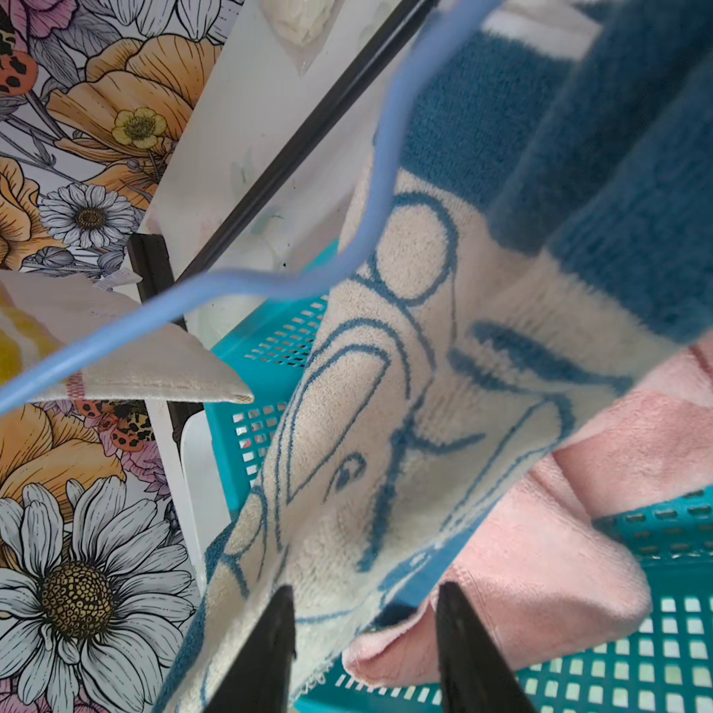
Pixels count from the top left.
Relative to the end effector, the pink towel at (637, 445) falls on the right.
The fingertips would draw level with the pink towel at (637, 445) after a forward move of 10.6 cm.
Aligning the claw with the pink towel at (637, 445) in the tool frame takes 13.8 cm right and 3.4 cm down.
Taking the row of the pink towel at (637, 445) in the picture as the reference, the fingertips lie below it.
